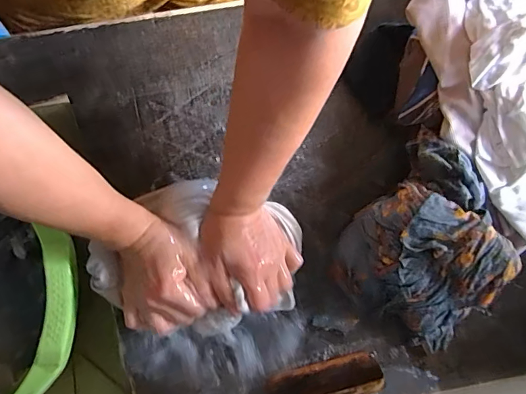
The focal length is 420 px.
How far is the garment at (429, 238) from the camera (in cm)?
46.4
